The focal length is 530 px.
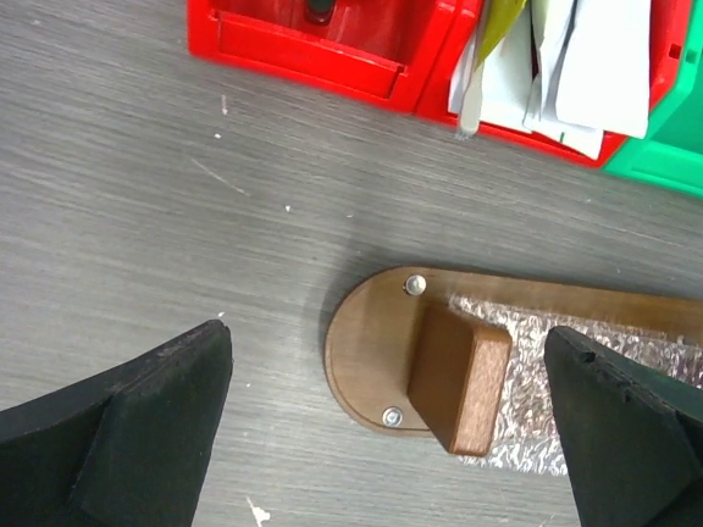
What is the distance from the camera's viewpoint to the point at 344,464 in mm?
333

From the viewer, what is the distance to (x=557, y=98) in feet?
0.848

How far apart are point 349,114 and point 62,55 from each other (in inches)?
6.12

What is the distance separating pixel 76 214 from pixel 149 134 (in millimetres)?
59

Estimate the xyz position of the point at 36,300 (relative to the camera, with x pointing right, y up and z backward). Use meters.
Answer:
(-0.172, -0.020, -0.301)

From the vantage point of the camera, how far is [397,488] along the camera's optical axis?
13.34 inches

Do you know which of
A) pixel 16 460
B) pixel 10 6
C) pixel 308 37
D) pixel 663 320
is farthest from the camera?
pixel 663 320

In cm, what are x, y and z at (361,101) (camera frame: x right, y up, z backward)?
(0.7, 9.6, -31.6)

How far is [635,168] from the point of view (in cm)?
30.7

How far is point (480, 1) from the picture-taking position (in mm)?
242

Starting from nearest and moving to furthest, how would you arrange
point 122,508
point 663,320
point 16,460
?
point 16,460 → point 122,508 → point 663,320

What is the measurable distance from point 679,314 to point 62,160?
0.381 m

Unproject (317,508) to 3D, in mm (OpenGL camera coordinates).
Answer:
(-21, -155, -333)

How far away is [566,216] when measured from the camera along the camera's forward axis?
340 millimetres

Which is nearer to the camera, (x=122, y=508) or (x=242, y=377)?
(x=122, y=508)

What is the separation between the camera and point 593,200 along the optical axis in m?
0.341

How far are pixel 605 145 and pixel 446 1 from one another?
126 mm

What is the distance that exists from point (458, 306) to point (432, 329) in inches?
0.87

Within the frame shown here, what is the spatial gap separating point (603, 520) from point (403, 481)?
254 mm

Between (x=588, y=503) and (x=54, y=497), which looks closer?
(x=54, y=497)

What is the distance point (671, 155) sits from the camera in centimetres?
29.9

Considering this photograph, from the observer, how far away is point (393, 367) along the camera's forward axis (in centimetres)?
30.4

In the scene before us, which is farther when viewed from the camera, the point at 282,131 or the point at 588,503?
the point at 282,131
